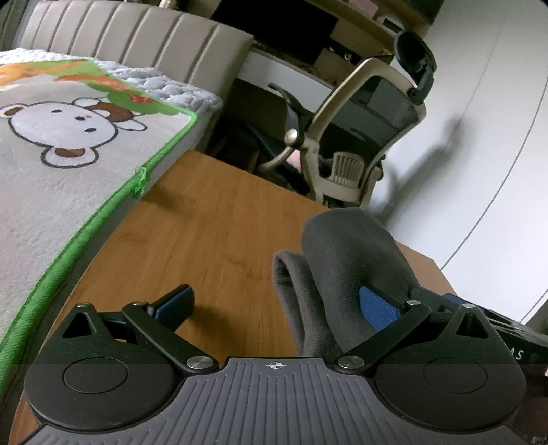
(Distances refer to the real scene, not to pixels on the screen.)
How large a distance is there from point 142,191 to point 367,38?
178.4cm

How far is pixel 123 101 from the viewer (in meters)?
0.38

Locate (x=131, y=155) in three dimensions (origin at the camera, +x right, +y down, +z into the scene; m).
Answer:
(-0.160, -0.078, 0.245)

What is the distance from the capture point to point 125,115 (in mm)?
333

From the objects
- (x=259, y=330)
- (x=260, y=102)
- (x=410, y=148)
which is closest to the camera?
(x=259, y=330)

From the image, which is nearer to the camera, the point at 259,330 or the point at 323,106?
the point at 259,330

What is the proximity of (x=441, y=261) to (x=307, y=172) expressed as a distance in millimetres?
593

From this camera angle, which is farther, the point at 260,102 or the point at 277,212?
the point at 260,102

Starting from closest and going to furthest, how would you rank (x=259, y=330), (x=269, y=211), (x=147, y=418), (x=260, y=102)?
(x=147, y=418), (x=259, y=330), (x=269, y=211), (x=260, y=102)

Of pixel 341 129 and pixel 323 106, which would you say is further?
pixel 341 129

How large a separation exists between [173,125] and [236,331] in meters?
0.35

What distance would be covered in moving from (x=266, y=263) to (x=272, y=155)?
689mm

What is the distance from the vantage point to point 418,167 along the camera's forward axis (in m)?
1.05

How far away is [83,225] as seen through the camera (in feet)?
0.47

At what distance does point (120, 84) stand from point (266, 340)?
62.4 centimetres

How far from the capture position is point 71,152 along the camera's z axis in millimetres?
190

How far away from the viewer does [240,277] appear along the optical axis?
193 mm

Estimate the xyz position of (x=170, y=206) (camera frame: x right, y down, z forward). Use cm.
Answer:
(-9.5, -1.7, 22.0)

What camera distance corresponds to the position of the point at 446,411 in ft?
0.12

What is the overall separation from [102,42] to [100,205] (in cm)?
123.0

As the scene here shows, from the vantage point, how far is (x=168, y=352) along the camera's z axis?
0.06 m

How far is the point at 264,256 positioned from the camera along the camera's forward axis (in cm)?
22.7

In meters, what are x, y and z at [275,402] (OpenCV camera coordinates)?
(0.000, 0.039, 0.047)
